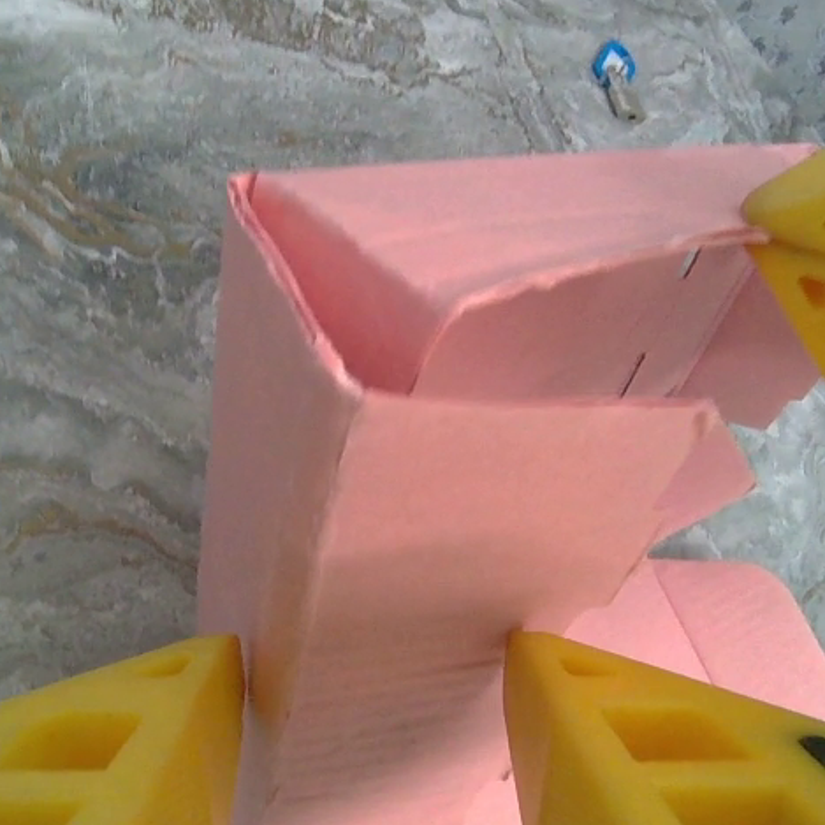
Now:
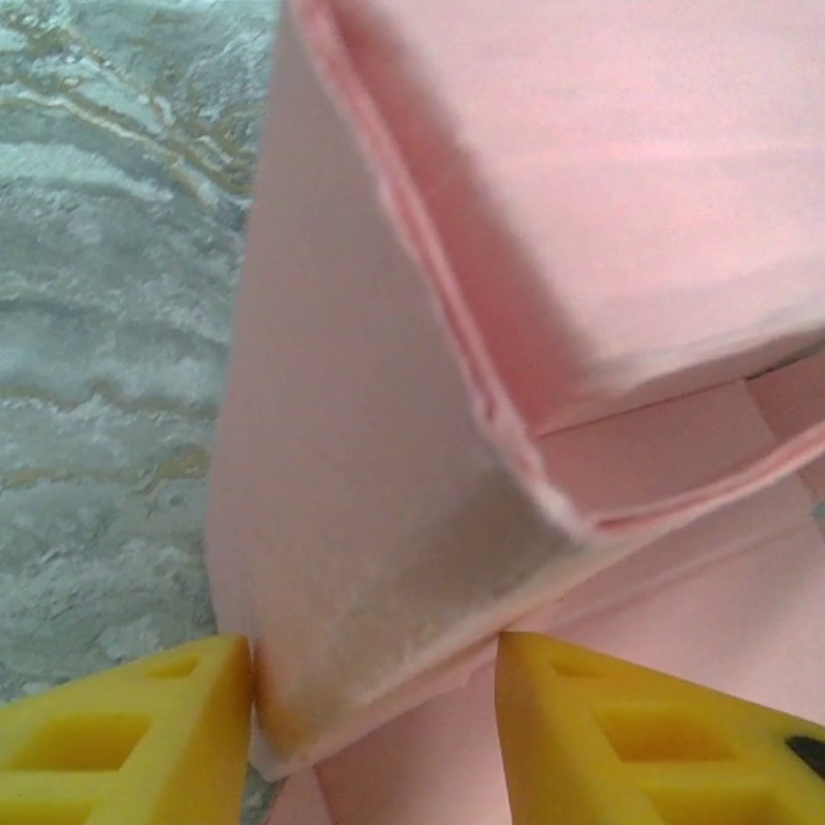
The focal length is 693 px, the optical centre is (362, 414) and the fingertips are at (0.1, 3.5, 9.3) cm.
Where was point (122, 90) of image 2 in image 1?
out of view
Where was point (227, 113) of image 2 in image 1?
[68, 156]
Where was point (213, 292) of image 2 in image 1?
[64, 346]
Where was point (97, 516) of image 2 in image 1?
out of view
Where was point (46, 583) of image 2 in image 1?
out of view
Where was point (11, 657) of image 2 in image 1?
out of view
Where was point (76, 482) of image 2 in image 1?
out of view
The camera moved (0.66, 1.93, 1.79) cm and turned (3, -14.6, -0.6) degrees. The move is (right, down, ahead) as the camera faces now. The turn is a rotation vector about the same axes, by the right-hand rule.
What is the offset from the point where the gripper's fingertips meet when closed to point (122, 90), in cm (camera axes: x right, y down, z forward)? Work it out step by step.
Match in image 1: out of view, so can't triangulate
Depth ≈ 16.7 cm
Right of the camera = (x - centre x) × depth / focal length = (122 - 362) × 16.7 / 693 = -5.8 cm
Down from the camera = (y - centre y) × depth / focal length = (90 - 414) × 16.7 / 693 = -7.8 cm
From the fingertips = (right, down, depth) - fingertips = (-5.8, -7.8, 16.7) - (0.1, 3.5, 9.3) = (-5.9, -11.3, 7.4) cm
Between the fingers? no
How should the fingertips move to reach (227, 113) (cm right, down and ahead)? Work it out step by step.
Match in image 1: (68, 156)
Lens distortion: small
With the camera's turn undone = (68, 156) rotated by (-3, 14.6, 0.6) degrees = (265, 211)
Disparity in y = 211 - 113 = 98 px
Pixels from centre = 211 - 414 = -203 px
Depth = (focal length × move down - pixels from centre × move ahead) / disparity = (693 × 1.93 - (-203) × 1.79) / 98 = (1337.49 - (-363.37)) / 98 = 1700.86 / 98 = 17.4 cm
Right of the camera = (x - centre x) × depth / focal length = (227 - 362) × 17.4 / 693 = -3.4 cm
Down from the camera = (y - centre y) × depth / focal length = (113 - 414) × 17.4 / 693 = -7.6 cm
From the fingertips = (right, down, depth) - fingertips = (-3.4, -7.6, 17.4) - (0.1, 3.5, 9.3) = (-3.5, -11.1, 8.1) cm
Between the fingers? no
